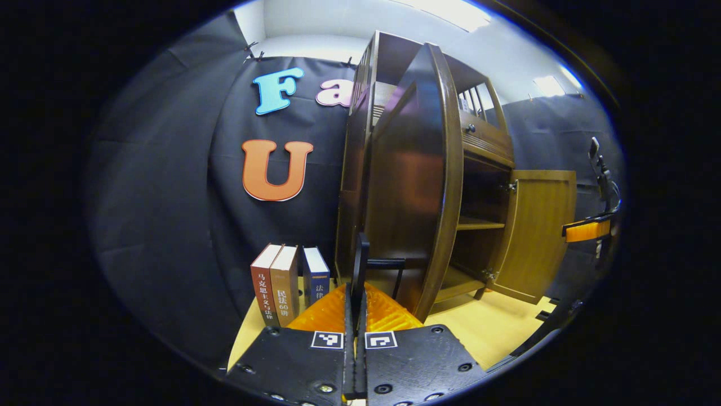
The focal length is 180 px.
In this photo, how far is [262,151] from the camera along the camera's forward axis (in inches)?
25.47

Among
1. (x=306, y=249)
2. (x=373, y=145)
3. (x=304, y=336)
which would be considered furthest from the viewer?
(x=306, y=249)

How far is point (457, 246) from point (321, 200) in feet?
2.15

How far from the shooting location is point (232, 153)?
0.60 metres

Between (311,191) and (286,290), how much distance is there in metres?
0.51

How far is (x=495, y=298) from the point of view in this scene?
49.2cm

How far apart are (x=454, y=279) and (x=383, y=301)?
0.65 meters

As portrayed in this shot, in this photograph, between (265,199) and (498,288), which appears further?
(265,199)

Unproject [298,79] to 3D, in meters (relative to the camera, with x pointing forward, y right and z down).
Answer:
(0.648, -0.292, -0.705)

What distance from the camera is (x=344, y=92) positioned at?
0.72 meters

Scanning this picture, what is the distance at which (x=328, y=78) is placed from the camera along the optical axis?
0.69 meters

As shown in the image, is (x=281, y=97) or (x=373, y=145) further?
(x=281, y=97)

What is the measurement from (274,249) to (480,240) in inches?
28.07

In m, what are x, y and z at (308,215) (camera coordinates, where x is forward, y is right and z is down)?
(0.740, -0.207, 0.049)

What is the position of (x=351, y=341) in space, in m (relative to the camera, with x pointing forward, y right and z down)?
(0.062, -0.003, 0.073)

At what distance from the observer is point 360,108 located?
1.272 feet

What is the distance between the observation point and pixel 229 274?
2.096ft

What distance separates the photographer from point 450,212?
0.10m

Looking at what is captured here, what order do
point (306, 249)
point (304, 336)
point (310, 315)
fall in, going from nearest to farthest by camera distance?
point (304, 336), point (310, 315), point (306, 249)

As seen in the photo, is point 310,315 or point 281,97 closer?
point 310,315

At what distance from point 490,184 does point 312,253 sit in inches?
26.15

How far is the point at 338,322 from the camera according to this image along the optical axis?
79 millimetres

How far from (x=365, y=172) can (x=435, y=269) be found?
26.6 cm
